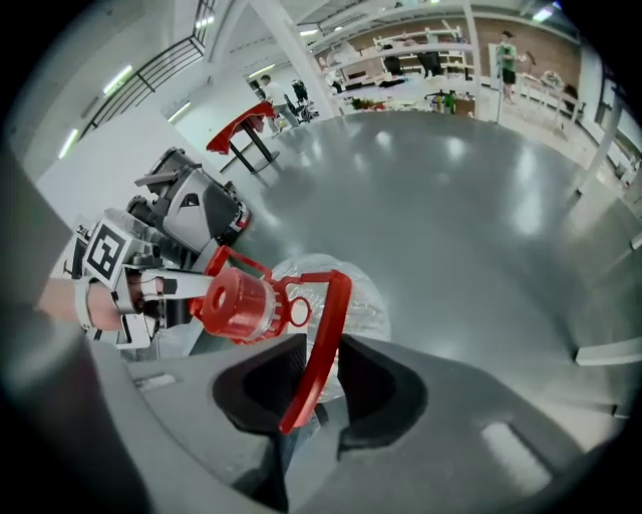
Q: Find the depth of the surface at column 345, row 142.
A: About 130.4 centimeters.
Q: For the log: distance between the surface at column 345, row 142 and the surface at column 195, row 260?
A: Estimated: 186.7 centimeters.
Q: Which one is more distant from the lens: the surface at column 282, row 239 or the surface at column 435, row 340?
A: The surface at column 282, row 239 is more distant.
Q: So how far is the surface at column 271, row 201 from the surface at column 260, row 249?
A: Somewhere around 53.4 centimeters.
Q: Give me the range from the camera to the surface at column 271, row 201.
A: 128.5 centimeters from the camera.
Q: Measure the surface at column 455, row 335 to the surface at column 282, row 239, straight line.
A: I'd say 99.3 centimeters.
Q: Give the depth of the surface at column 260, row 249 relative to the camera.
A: The depth is 101.2 centimeters.
